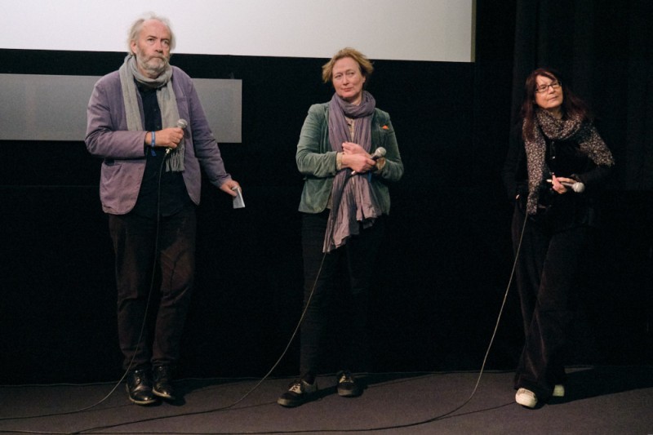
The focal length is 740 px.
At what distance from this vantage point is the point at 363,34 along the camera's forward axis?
3371mm

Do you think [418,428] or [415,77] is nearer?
[418,428]

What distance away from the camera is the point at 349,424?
273cm

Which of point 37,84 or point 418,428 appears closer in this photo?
point 418,428

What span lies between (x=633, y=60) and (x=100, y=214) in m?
2.61

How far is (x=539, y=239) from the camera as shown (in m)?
3.03

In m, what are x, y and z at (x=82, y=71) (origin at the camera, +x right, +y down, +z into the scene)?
(-1.06, -0.63, 3.21)

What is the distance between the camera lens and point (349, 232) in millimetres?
2896

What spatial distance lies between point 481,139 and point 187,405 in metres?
1.81

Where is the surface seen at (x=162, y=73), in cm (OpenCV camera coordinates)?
(-63, -55, 286)

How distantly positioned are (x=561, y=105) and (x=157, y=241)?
1723 millimetres

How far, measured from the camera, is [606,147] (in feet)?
9.78

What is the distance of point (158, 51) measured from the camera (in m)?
2.81

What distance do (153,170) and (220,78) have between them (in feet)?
2.20

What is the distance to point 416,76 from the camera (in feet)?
11.3

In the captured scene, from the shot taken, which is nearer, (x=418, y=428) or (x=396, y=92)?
(x=418, y=428)

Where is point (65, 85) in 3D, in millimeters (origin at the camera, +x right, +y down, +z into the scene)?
(-1132, -574, 3217)

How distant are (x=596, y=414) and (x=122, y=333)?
6.17ft

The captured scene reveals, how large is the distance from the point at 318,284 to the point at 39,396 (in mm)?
1254

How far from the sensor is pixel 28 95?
321 cm

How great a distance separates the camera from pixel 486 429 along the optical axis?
8.86 ft
